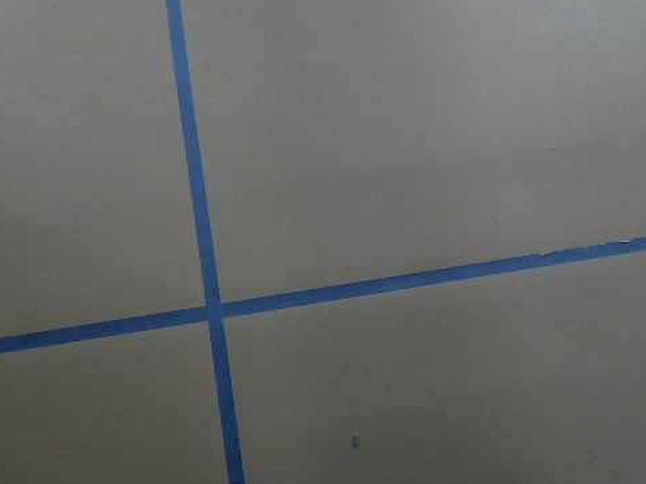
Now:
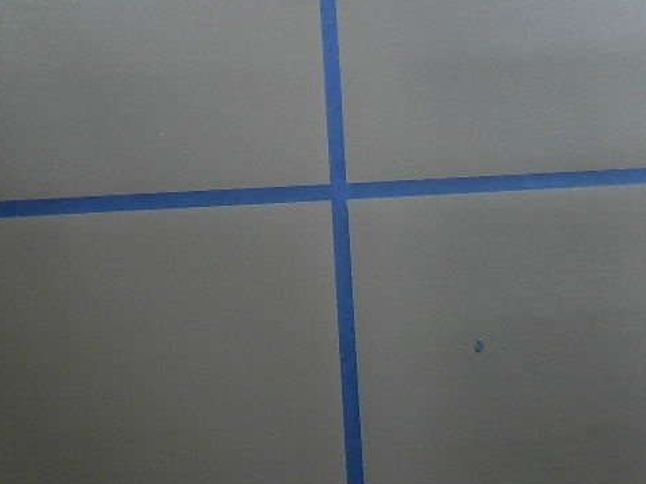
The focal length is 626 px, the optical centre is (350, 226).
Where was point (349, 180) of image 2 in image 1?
[223, 301]
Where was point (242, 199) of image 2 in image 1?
[124, 329]
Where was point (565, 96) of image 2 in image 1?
[413, 204]
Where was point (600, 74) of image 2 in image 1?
[442, 182]
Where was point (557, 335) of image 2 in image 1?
[426, 423]
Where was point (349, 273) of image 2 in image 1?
[229, 387]
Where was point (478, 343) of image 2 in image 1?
[354, 439]
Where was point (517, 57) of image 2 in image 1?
[367, 174]
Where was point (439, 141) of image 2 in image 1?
[303, 256]
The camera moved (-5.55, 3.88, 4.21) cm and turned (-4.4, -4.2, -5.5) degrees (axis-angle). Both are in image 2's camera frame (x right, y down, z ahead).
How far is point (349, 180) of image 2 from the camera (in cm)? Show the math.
Match in image 1: (223, 301)
Lens distortion: small
Without the rotation = (223, 301) rotated by (4.4, 4.2, 5.5) degrees = (267, 242)
Parallax in x = 267 - 349 = -82 px
Pixels from centre = 267 - 350 = -83 px
Depth = (focal length * move right - pixels from centre * move ahead) / parallax = (626 * (-5.55) - (-83) * 4.21) / (-82) = (-3474.3 - (-349.43)) / (-82) = -3124.87 / (-82) = 38.1 cm
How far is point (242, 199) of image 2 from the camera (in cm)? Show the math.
Match in image 1: (124, 329)
Lens distortion: small
Without the rotation = (124, 329) rotated by (4.4, 4.2, 5.5) degrees = (170, 259)
Parallax in x = 170 - 242 = -72 px
Pixels from centre = 170 - 350 = -180 px
Depth = (focal length * move right - pixels from centre * move ahead) / parallax = (626 * (-5.55) - (-180) * 4.21) / (-72) = (-3474.3 - (-757.8)) / (-72) = -2716.5 / (-72) = 37.7 cm
